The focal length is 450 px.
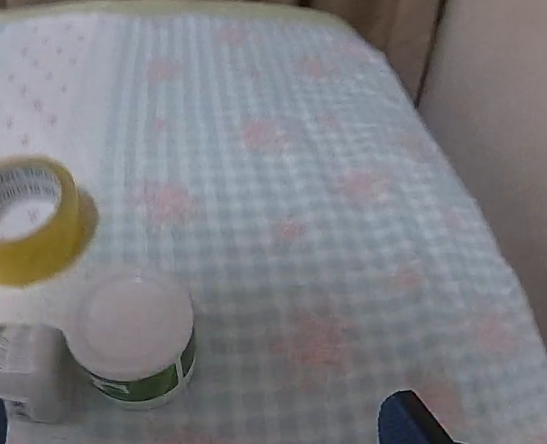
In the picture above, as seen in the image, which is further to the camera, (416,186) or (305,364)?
(416,186)

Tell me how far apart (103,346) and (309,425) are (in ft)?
0.401

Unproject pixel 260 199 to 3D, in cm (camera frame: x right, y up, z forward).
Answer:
(-1.0, 1.7, 34.4)

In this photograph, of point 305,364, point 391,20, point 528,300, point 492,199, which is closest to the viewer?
point 305,364

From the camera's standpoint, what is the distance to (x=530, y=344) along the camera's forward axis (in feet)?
0.962

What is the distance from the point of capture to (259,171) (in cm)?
36.5

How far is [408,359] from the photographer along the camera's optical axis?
0.894 feet

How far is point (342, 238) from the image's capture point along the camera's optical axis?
330 mm

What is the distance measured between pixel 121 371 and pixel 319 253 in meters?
0.169

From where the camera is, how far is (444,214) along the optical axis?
36.7 cm

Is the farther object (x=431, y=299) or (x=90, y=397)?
(x=431, y=299)

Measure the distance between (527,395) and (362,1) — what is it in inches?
25.55

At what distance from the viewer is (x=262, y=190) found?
0.351m

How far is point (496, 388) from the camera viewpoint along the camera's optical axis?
26.5cm

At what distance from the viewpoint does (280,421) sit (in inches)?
9.28

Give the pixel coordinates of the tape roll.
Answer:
[21, 223]

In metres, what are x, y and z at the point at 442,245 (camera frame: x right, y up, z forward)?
(0.135, -0.016, 0.342)

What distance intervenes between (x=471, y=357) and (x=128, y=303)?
22.5cm
